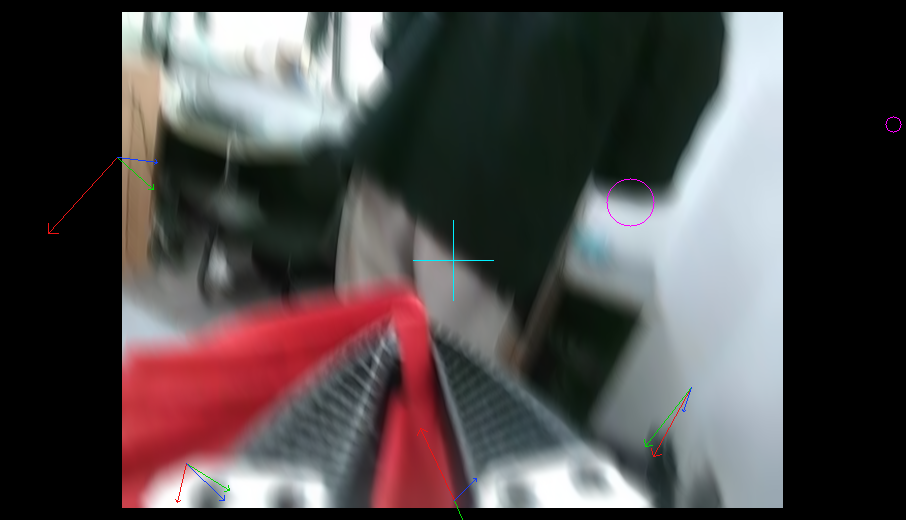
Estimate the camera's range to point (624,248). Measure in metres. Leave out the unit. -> 1.52
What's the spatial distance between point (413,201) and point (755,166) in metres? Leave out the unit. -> 1.04
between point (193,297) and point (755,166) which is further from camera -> point (193,297)
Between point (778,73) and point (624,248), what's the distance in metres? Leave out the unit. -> 0.62
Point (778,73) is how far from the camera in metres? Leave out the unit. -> 1.22
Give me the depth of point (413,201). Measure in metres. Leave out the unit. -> 0.68
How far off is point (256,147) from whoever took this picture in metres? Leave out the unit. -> 1.58
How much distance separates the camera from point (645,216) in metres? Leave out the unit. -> 1.48
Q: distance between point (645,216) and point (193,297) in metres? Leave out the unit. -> 1.60
